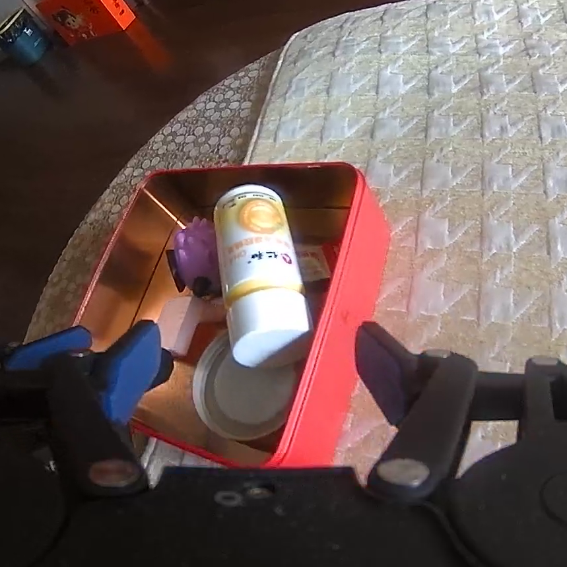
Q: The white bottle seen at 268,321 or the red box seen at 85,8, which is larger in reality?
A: The red box.
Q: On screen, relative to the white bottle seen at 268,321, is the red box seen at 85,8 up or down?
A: Up.
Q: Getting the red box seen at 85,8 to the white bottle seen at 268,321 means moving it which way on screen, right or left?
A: Right.
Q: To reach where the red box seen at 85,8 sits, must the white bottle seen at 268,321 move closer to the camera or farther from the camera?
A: Farther.
